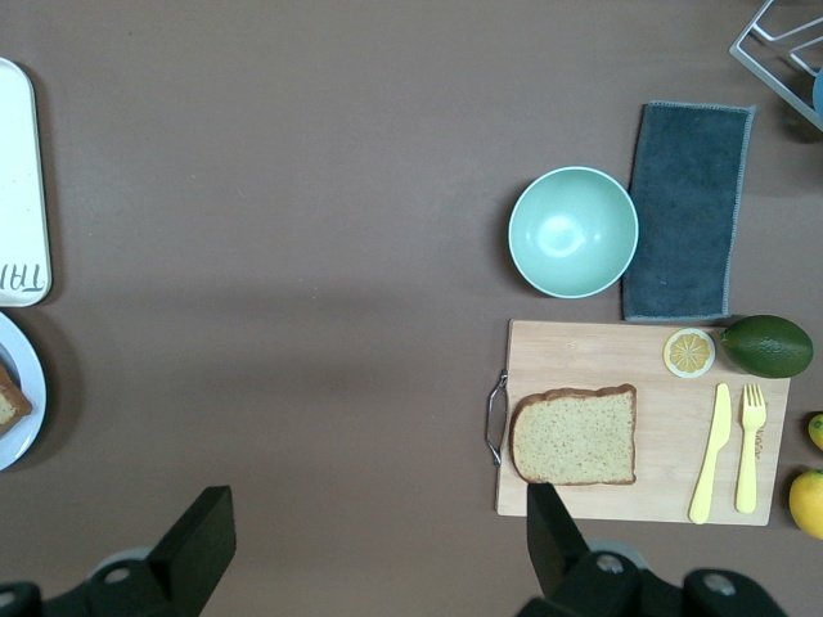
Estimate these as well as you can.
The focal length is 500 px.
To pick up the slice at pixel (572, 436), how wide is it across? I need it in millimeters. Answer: I'd say 146 mm.
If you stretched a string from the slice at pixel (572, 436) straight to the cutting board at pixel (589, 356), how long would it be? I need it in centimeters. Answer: Straight line: 9.6 cm.
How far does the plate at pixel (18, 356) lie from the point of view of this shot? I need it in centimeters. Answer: Close to 54.3 cm.
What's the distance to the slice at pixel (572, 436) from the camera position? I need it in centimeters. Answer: About 57.8 cm from the camera.
